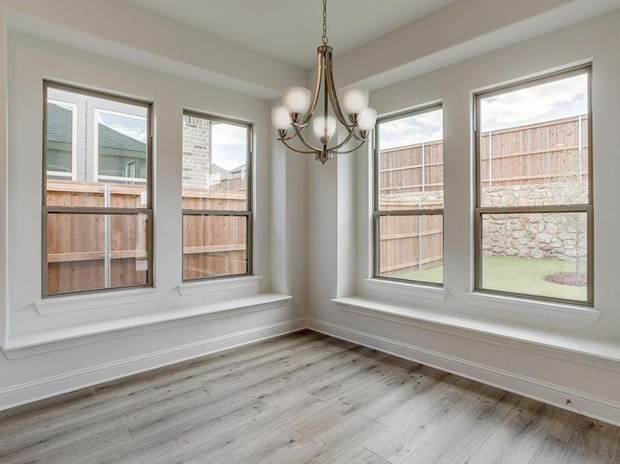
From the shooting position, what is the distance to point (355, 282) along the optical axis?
14.0 feet

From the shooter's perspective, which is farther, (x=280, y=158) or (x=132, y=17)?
(x=280, y=158)

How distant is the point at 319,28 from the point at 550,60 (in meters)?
1.97

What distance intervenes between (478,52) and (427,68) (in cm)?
47

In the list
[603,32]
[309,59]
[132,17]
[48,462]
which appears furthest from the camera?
[309,59]

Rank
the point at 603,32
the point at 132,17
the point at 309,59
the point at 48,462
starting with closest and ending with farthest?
the point at 48,462, the point at 603,32, the point at 132,17, the point at 309,59

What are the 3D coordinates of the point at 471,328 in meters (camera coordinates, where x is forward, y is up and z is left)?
(2.90, -0.79, -1.32)

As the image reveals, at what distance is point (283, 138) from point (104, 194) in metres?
1.98

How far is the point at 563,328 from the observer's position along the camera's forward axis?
8.91ft

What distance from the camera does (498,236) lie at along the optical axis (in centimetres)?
316

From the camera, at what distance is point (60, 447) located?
214 centimetres

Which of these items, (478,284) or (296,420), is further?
(478,284)

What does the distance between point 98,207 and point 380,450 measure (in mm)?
2970

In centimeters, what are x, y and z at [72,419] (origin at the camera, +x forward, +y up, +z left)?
(245, -125, 159)

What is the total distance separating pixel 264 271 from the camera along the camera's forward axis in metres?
4.41

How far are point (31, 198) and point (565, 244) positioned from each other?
166 inches

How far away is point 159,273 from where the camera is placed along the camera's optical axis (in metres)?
3.55

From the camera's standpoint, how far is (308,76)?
432cm

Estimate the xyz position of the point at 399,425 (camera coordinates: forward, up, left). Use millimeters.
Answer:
(2304, -1249, -579)

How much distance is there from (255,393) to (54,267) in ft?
6.49

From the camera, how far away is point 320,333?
14.0ft

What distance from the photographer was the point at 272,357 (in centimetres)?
349

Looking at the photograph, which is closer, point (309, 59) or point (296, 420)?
point (296, 420)
